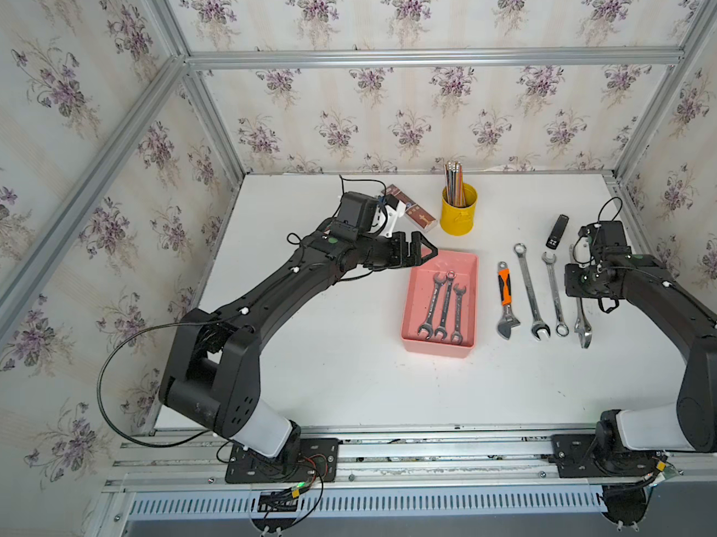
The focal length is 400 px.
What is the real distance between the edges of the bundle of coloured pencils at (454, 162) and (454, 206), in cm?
11.7
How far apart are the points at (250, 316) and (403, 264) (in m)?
0.316
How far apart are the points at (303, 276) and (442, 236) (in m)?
0.581
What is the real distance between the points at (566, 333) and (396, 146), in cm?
68.7
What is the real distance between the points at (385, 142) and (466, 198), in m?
0.302
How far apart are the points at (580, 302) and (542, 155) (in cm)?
52.9
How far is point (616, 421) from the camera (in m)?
0.657
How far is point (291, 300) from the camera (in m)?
0.653
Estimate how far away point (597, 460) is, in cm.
73.0
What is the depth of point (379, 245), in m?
0.736
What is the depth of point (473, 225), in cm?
110.3
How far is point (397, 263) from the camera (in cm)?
74.1
